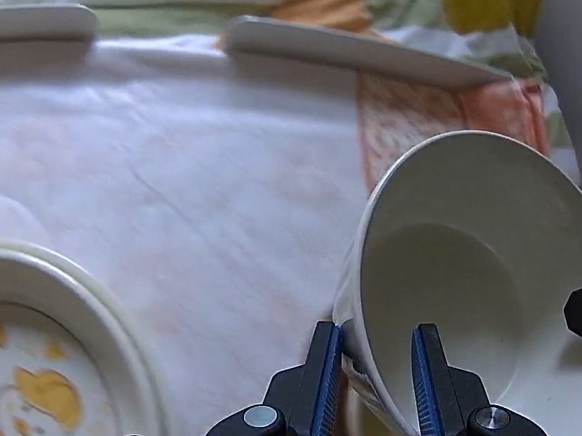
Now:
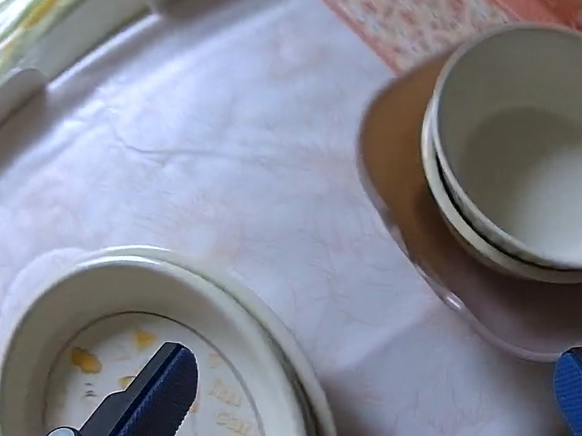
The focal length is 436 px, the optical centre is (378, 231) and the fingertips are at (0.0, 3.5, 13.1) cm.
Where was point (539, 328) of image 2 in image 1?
out of view
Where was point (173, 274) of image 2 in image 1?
[101, 316]
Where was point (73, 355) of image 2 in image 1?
out of view
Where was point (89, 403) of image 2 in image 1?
out of view
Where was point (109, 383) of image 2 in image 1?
[5, 363]
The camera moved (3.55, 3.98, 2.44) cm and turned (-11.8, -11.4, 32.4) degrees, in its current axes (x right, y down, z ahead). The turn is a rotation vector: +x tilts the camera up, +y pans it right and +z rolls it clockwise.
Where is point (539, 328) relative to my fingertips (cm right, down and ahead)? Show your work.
Same point in image 1: out of view, so can't triangulate
Depth by eye ≈ 15.9 cm
Right of the camera ≈ 6.3 cm
Down from the camera ≈ 3.8 cm
From the fingertips = (right, down, depth) − fingertips = (6.3, 3.8, 15.9) − (0.0, 3.5, 13.1) = (6.3, 0.3, 2.8) cm
Between the fingers? no
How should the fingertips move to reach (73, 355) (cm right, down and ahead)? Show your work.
Same point in image 1: out of view, so can't triangulate
Depth by eye ≈ 18.6 cm
Right of the camera ≈ -16.5 cm
Down from the camera ≈ 6.7 cm
From the fingertips = (right, down, depth) − fingertips = (-16.5, 6.7, 18.6) − (0.0, 3.5, 13.1) = (-16.5, 3.2, 5.5) cm
Between the fingers? no
